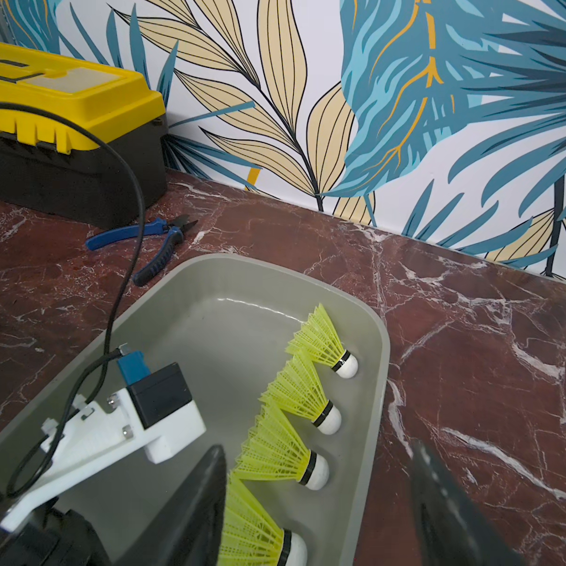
How far is it from the fingertips to the small neon yellow-green plastic shuttlecock located at (256, 543)? In inches, please. Answer in JSON. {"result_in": 7.3}
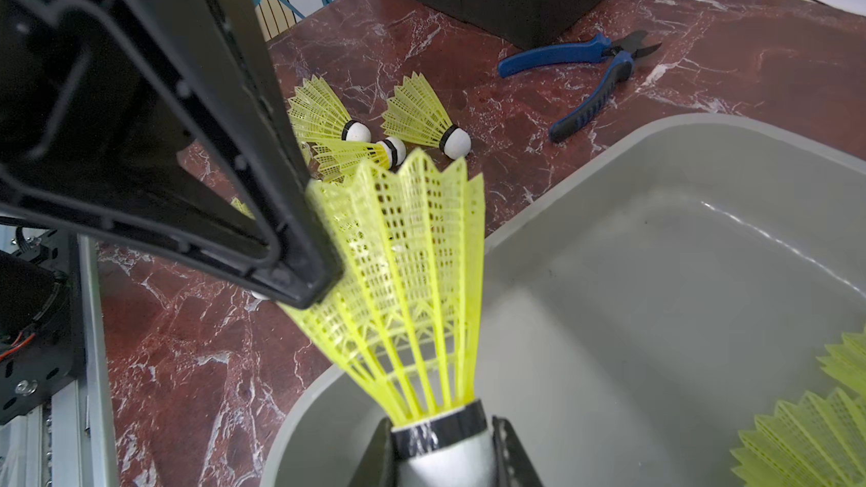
How far is it from the fingertips to the small neon yellow-green plastic shuttlecock located at (827, 458)? In inches, please. Answer in JSON. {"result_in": 8.0}
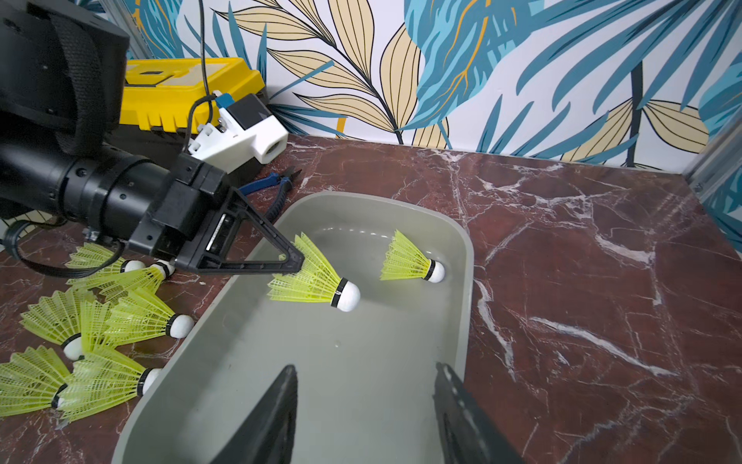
How far is it from the fingertips to the small neon yellow-green plastic shuttlecock located at (109, 379)? In inches, please. Answer in JSON. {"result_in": 13.6}
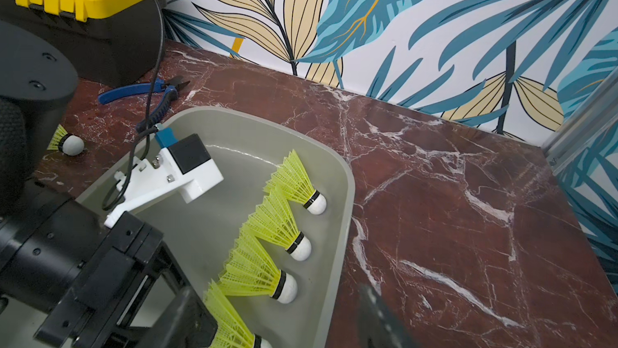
How far is it from the fingertips to the small neon yellow-green plastic shuttlecock located at (250, 276)? In inches, please. Answer in JSON. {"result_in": 7.4}
